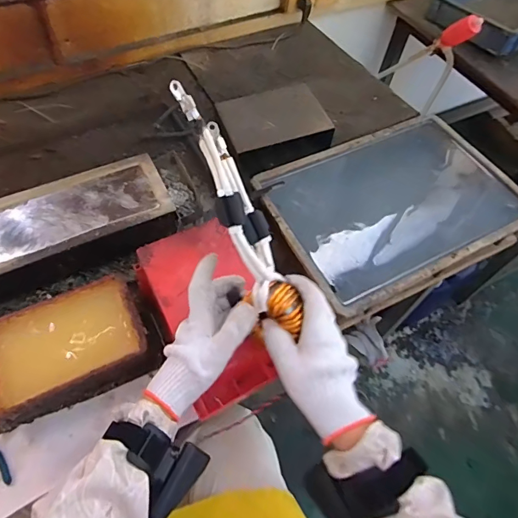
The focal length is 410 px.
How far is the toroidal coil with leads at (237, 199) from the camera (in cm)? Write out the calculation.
Edges: (177, 82), (296, 340)
True size ≈ 29.9 cm
Size in pixels = √((296 − 177)² + (340 − 82)²) = 284 px
Depth = focal length × true size / size in pixels = 410 × 29.9 / 284 = 43.2 cm
